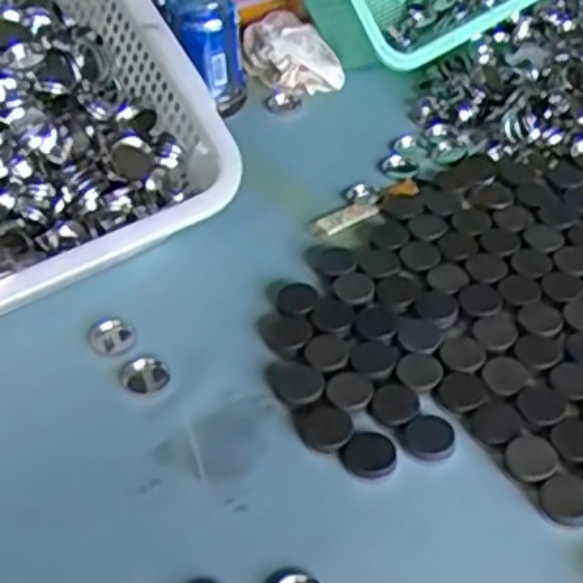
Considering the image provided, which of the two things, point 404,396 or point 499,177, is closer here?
point 404,396

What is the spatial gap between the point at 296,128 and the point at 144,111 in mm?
213

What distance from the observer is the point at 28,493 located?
0.590 m

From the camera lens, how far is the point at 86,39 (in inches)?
29.34

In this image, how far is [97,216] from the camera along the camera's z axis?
683mm

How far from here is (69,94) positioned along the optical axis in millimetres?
705

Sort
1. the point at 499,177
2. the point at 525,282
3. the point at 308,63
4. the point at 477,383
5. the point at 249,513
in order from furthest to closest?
the point at 308,63 → the point at 499,177 → the point at 525,282 → the point at 477,383 → the point at 249,513

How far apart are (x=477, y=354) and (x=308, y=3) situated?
20.00 inches

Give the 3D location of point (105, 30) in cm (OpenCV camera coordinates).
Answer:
(-15.7, -22.1, 74.0)

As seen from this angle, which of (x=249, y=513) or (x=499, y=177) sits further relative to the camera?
(x=499, y=177)

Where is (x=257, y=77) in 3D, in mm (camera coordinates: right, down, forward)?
(-38, -236, 960)

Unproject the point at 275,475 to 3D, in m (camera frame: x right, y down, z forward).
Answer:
(-0.010, 0.122, 0.579)

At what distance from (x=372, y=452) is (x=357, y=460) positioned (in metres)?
0.012

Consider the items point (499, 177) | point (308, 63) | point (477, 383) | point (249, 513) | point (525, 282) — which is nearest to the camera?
point (249, 513)

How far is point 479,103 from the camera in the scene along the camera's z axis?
0.856m

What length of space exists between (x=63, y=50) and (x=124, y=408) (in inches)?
12.11

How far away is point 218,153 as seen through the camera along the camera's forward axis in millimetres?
678

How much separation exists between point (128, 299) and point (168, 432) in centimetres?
15.0

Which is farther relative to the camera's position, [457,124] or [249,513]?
[457,124]

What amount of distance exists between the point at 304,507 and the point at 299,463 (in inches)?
1.36

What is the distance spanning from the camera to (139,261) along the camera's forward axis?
74.7cm

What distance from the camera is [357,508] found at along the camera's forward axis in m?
0.554

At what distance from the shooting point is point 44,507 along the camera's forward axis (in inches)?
22.94
